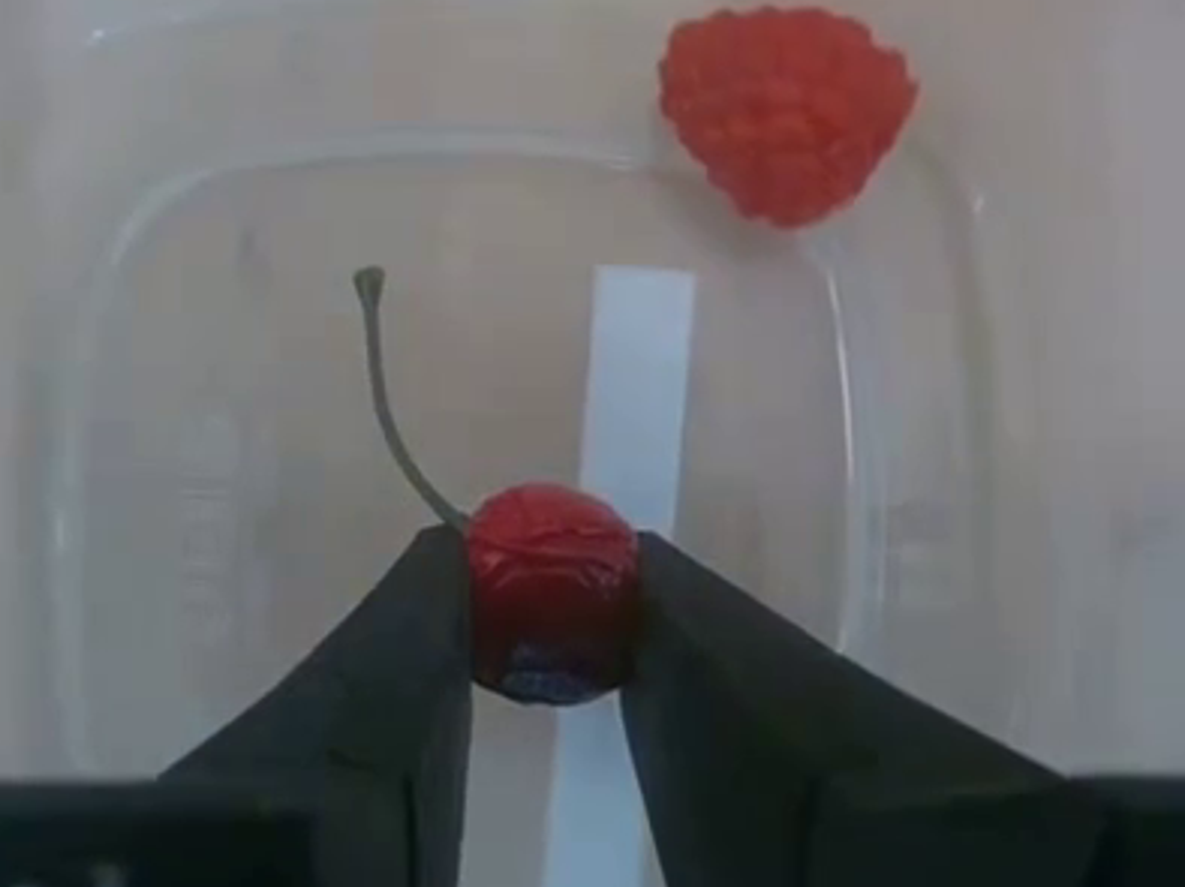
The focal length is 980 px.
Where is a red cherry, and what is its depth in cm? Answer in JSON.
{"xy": [551, 587], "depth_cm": 9.7}
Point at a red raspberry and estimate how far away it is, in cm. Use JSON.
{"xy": [786, 106], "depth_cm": 10.2}
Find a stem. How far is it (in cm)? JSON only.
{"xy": [386, 392], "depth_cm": 13.0}
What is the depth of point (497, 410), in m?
0.128
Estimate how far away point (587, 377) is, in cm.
12.6
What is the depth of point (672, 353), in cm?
12.5
